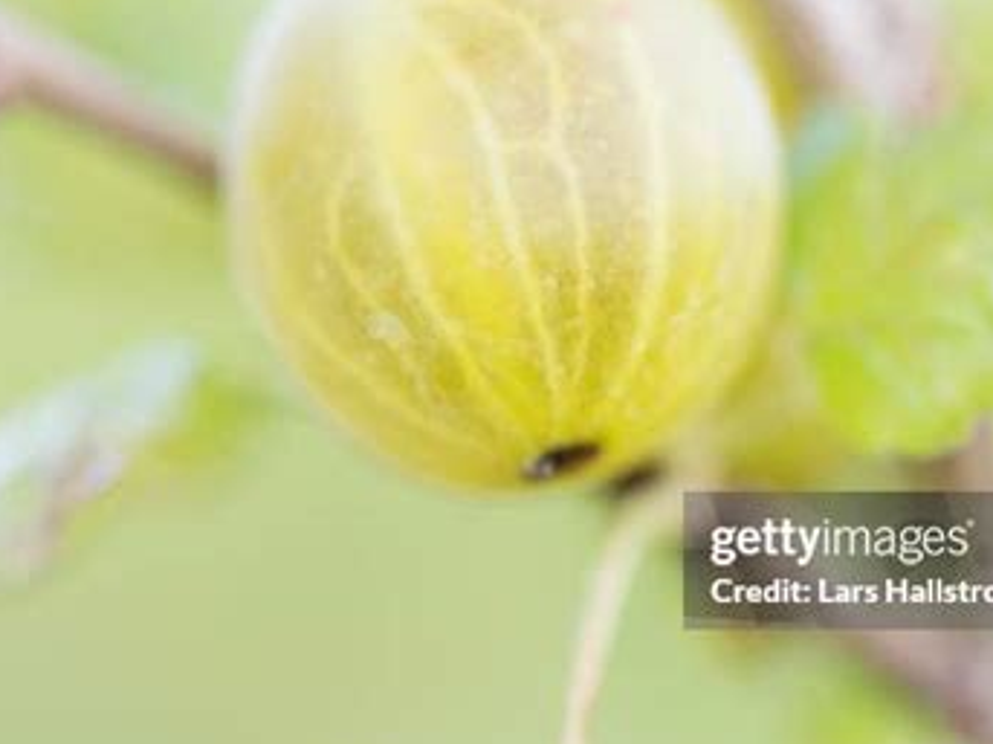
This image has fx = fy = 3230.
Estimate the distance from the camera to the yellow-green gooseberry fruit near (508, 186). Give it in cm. 9.9
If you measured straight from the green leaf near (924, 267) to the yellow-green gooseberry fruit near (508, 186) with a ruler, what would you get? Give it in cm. 1.9
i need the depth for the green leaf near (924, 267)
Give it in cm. 11.1
